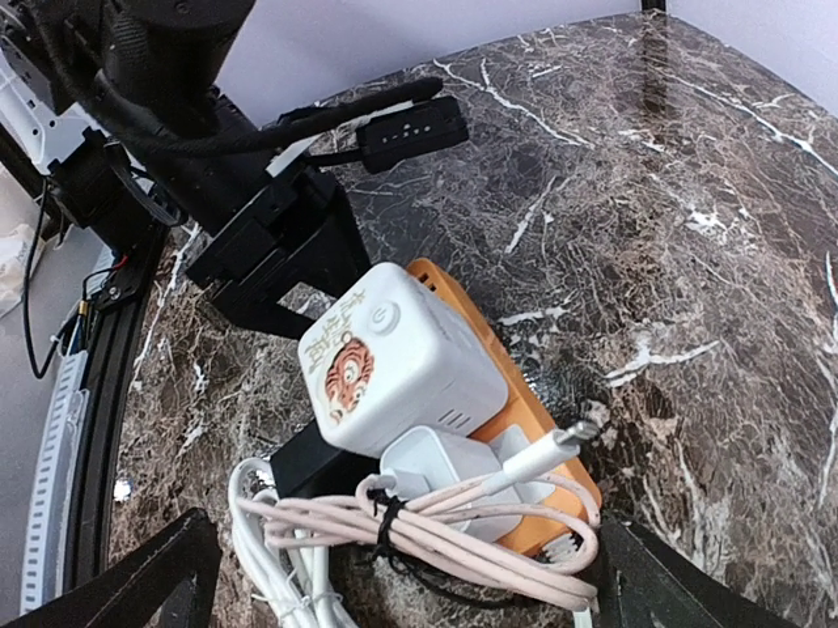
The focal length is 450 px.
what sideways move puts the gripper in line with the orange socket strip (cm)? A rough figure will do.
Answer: right 5
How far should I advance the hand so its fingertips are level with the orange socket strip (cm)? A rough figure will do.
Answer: 7
